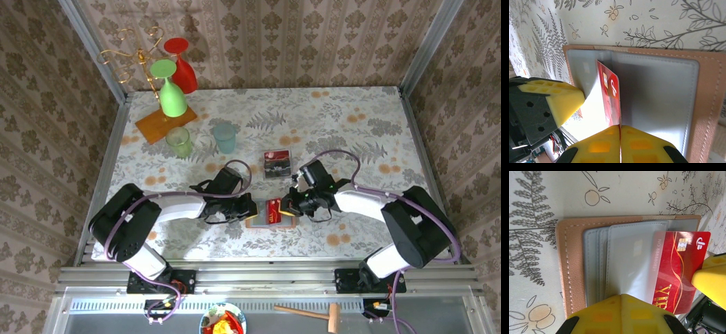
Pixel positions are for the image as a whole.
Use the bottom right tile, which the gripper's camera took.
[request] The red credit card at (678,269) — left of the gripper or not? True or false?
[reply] false
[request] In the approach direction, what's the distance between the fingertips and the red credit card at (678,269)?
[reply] Looks like 1 in.
